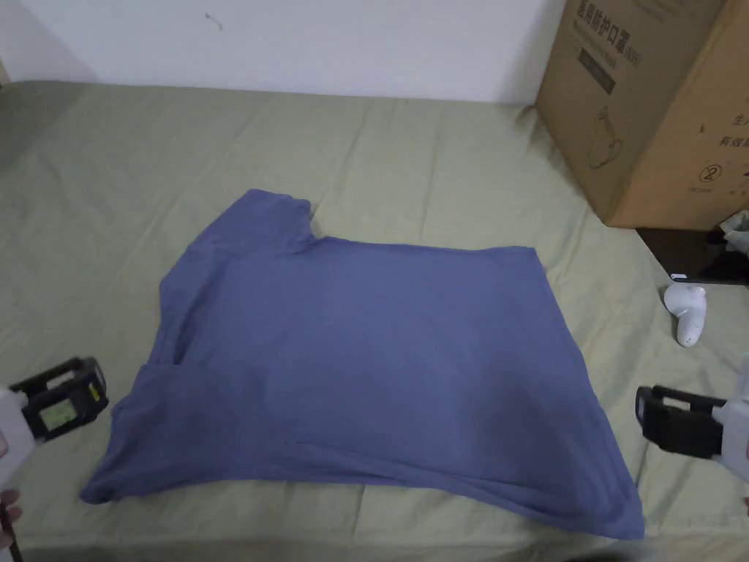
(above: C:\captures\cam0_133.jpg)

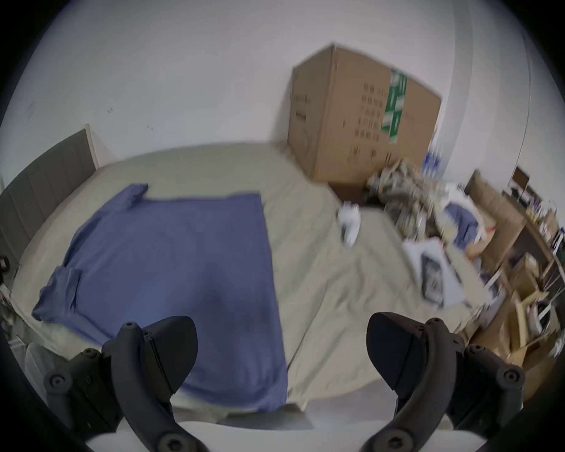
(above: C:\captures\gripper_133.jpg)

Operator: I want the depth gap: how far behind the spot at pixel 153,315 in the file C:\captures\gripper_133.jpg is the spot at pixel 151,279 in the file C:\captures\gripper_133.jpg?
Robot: around 5.0 cm
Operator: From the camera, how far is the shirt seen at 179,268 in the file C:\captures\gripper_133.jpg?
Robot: around 32.4 cm
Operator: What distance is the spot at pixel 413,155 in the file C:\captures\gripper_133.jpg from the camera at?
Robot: around 64.0 cm
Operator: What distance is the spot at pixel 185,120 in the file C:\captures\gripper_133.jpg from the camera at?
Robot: around 87.0 cm
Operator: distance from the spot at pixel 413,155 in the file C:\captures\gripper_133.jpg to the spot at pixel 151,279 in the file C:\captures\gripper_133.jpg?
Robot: around 104.3 cm
